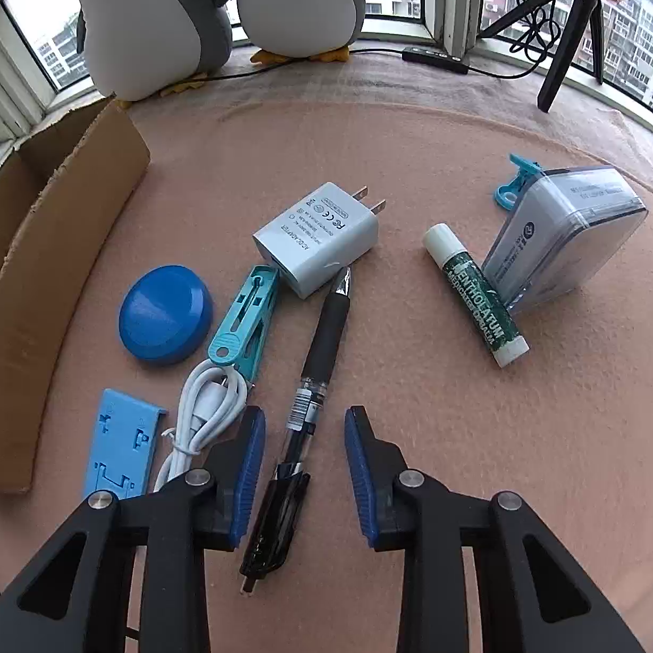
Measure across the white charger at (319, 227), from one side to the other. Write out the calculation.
Real span ≈ 3.7 cm
Edge pixels: (299, 201), (348, 265)
Apparent span = √((348 - 299)² + (265 - 201)²) = 81 px
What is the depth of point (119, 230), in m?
0.190
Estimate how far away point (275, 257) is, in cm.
13.5
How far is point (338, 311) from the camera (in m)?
0.137
